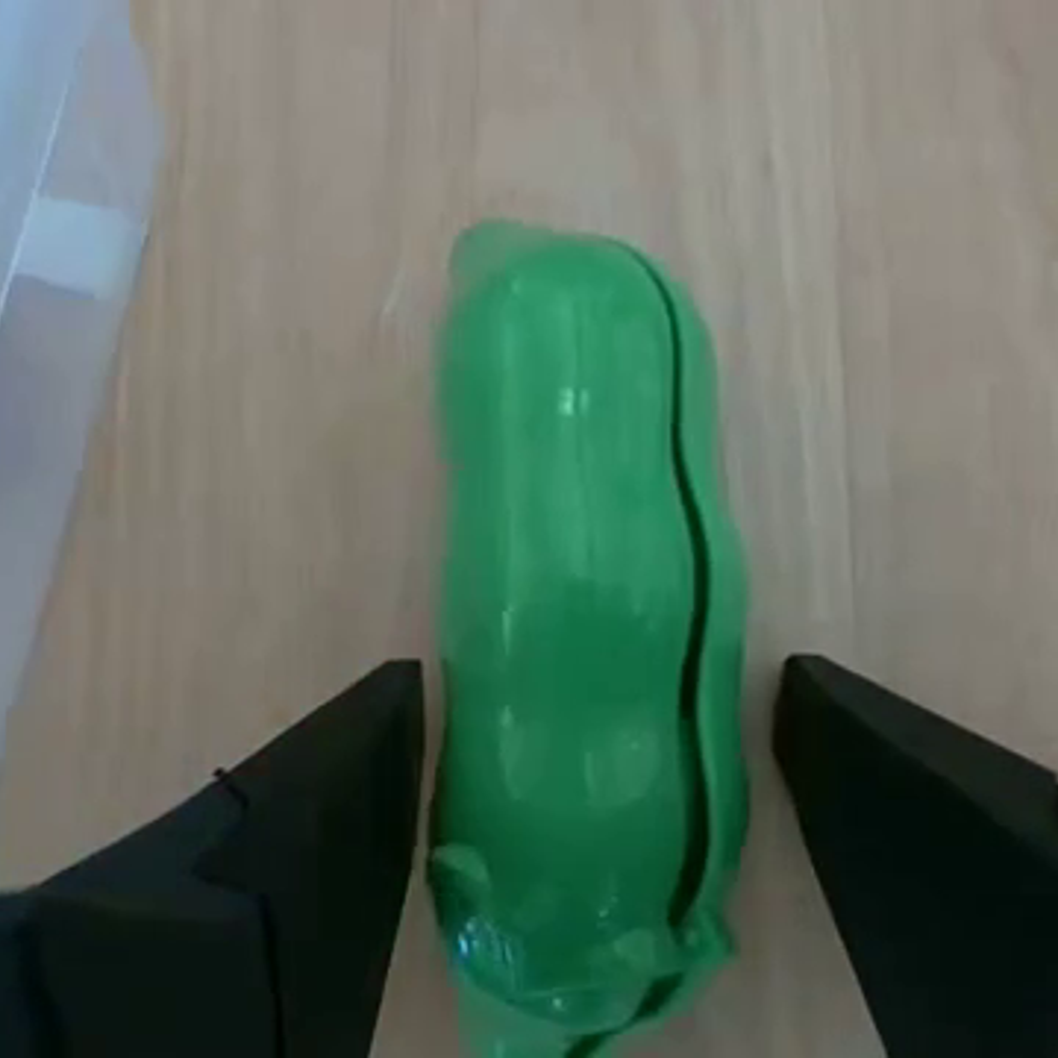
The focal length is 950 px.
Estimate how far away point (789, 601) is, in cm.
10.6
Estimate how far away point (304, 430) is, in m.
0.115
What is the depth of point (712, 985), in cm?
10.0
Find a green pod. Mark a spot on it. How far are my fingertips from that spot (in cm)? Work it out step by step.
Where the fingertips would meet: pixel (603, 694), depth ≈ 10.9 cm
Green pod: pixel (595, 598), depth ≈ 8.5 cm
Ahead = object depth − fingertip depth = 8.5 − 10.9 = -2.4 cm
Right of the fingertips ≈ -0.3 cm
Down from the fingertips ≈ -1.3 cm
Total distance = √(ahead² + right² + down²) = √((-2.4)² + (-0.3)² + (-1.3)²) = 2.7 cm
